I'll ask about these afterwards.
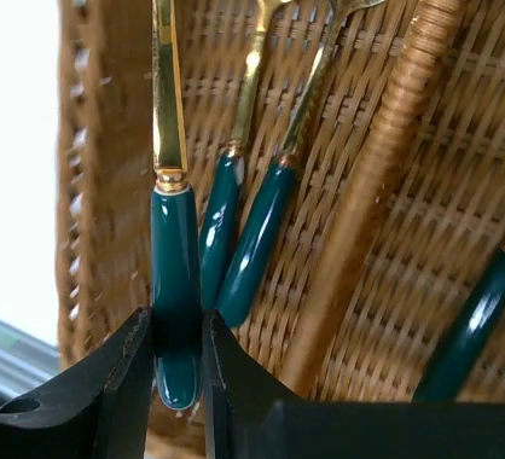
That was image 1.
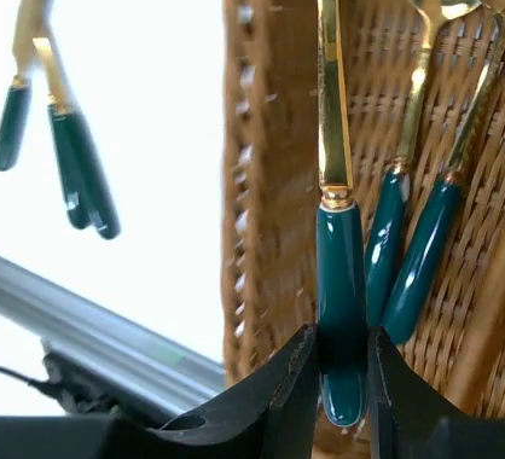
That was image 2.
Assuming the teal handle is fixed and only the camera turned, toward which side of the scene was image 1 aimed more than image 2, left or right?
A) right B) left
A
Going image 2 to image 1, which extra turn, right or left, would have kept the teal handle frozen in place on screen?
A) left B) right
A
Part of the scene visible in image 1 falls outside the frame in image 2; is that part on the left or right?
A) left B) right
B
